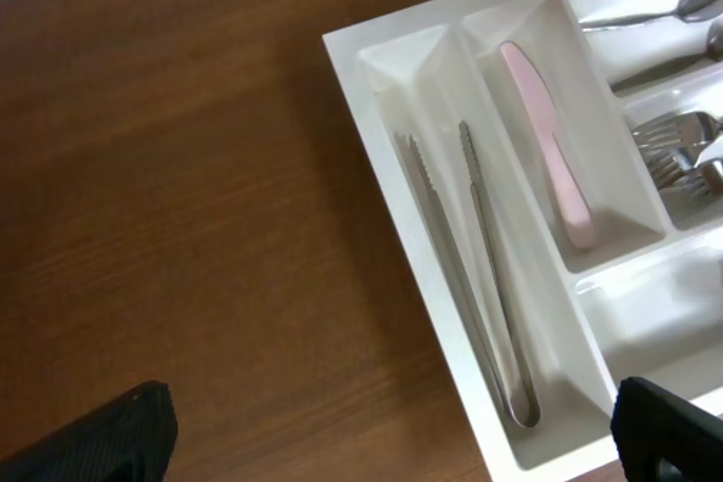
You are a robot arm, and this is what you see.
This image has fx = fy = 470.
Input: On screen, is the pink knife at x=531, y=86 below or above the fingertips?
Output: Above
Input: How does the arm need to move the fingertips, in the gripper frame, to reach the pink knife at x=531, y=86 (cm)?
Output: Right by 10.7cm, up by 1.9cm and forward by 31.8cm
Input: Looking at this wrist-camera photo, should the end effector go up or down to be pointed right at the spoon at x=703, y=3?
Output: Up
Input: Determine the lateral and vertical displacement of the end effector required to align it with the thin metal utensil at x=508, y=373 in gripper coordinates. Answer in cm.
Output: Right by 8.2cm and down by 16.5cm
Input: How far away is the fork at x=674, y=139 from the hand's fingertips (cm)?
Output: 36.9cm
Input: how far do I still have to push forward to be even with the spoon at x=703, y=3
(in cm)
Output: 36.2cm
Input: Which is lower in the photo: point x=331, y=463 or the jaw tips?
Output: Point x=331, y=463
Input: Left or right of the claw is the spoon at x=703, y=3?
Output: Right
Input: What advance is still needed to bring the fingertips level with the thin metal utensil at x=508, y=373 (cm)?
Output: 19.2cm
